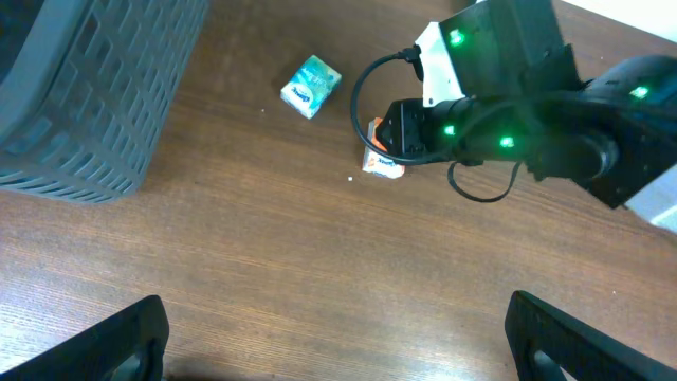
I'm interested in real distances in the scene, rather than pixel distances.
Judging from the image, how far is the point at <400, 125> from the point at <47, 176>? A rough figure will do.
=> Somewhere around 0.29 m.
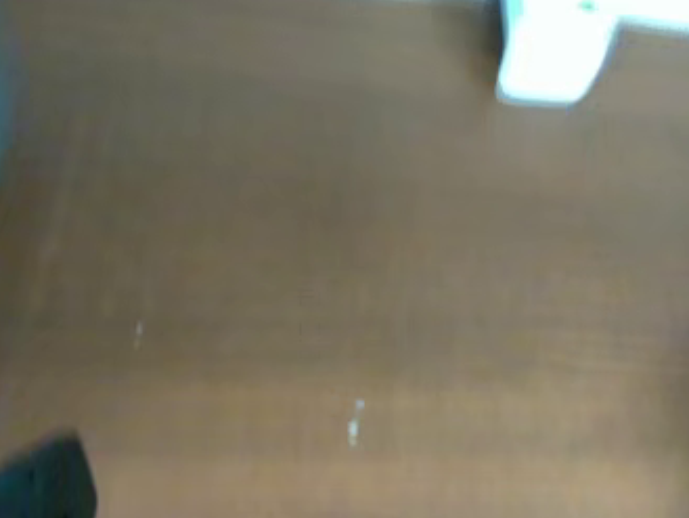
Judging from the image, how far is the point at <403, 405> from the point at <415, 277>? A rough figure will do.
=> Somewhere around 0.10 m.
